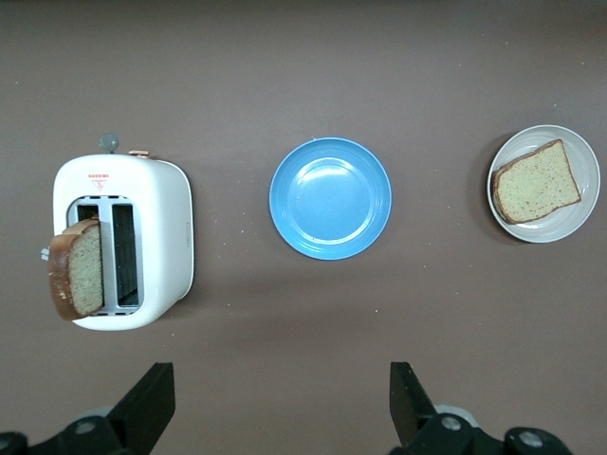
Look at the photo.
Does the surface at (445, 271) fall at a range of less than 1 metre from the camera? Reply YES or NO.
YES
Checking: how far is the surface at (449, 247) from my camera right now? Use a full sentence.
The camera's distance to the surface at (449, 247) comes out to 0.640 metres.
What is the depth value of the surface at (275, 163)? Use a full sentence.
The surface at (275, 163) sits 0.609 metres from the camera.
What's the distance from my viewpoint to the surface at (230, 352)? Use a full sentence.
Looking through the camera, the surface at (230, 352) is about 0.637 metres away.
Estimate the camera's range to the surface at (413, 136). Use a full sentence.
Along the camera's viewing axis, the surface at (413, 136) is 0.617 metres out.
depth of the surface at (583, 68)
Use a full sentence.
The surface at (583, 68) has a depth from the camera of 0.621 metres.
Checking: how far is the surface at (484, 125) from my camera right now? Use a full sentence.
From where the picture was taken, the surface at (484, 125) is about 0.621 metres away.
